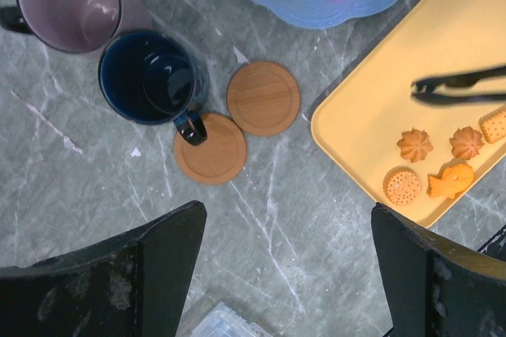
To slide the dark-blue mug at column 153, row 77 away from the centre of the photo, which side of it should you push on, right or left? right
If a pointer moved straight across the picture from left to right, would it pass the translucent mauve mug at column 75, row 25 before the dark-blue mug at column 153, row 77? yes
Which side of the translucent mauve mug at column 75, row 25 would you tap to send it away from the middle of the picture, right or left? right
